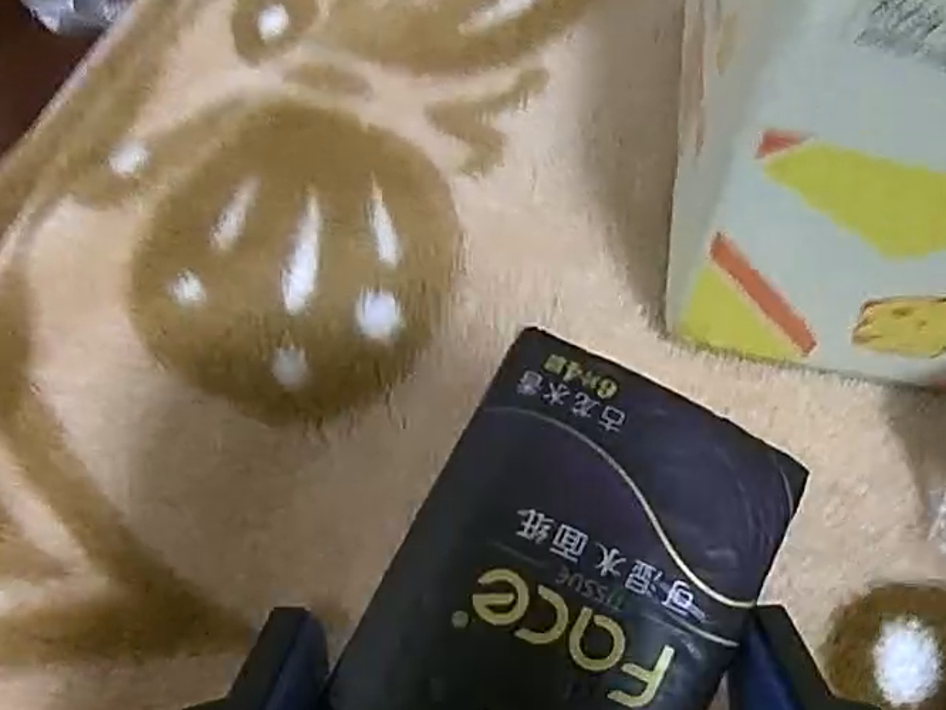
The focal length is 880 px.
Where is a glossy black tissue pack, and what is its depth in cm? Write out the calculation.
Pixel: (564, 598)
Edges: (411, 524), (719, 694)
Size in pixels = sqrt((719 - 411)^2 + (694 - 524)^2) = 352 px
Real size ≈ 4.6 cm
Depth = focal length * real size / size in pixels = 880 * 4.6 / 352 = 11.5 cm
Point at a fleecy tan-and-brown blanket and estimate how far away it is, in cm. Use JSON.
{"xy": [259, 385], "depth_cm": 19.8}
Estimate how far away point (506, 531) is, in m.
0.110
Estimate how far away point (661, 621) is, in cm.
10.7
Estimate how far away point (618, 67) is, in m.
0.241
